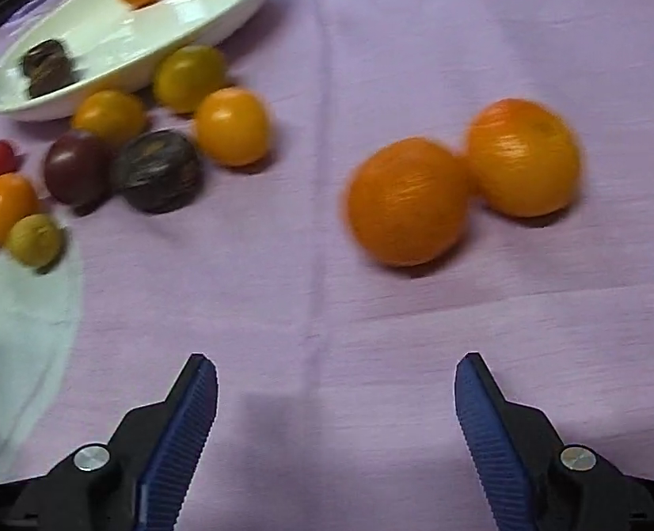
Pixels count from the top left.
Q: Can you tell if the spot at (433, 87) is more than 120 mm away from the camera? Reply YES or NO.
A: YES
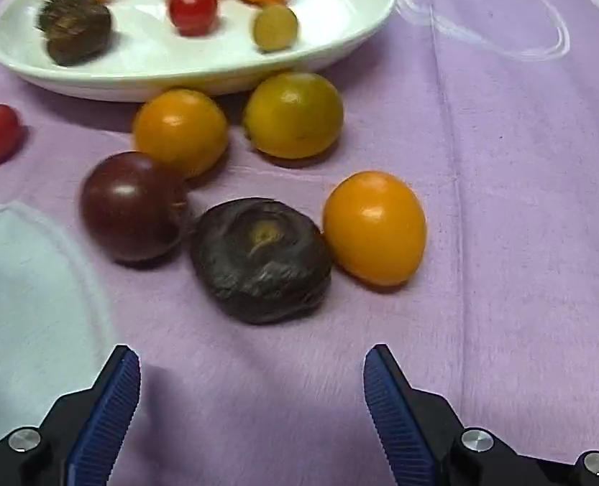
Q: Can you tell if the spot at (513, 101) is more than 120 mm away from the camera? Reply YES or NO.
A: YES
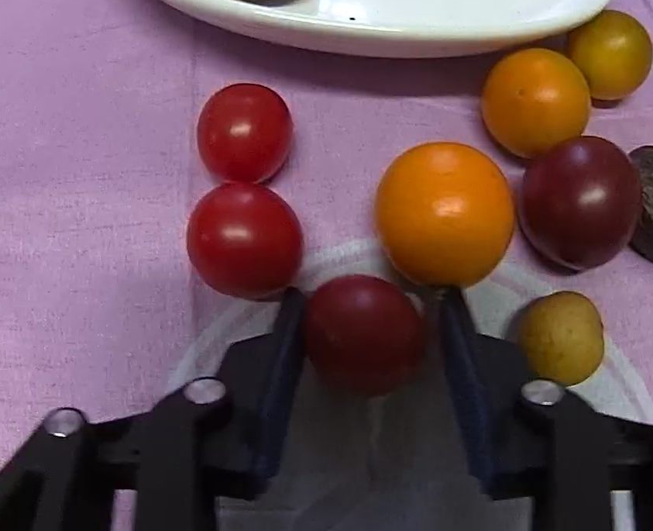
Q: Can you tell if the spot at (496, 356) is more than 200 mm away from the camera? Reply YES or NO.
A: NO
